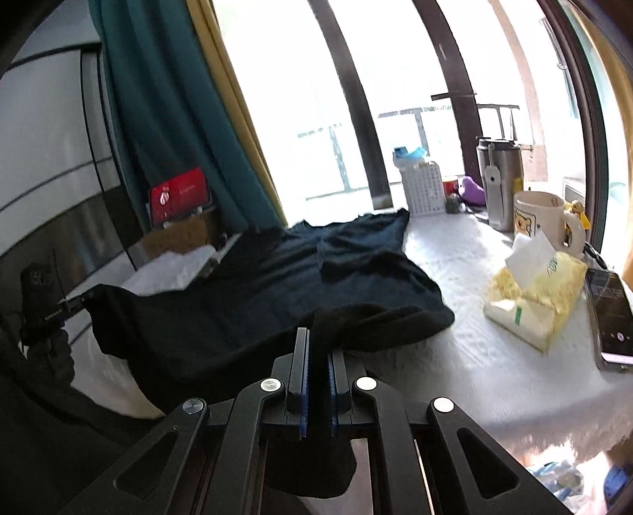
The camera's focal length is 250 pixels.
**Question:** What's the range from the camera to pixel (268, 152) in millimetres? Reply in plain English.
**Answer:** It's 736 mm away.

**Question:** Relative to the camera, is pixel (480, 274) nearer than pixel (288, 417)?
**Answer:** No.

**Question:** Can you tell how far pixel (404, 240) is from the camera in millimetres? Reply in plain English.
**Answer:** Pixel (404, 240) sits about 466 mm away.

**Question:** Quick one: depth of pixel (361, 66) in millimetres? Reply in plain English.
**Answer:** Depth: 611 mm.

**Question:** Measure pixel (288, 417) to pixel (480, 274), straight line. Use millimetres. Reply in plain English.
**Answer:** My estimate is 334 mm.

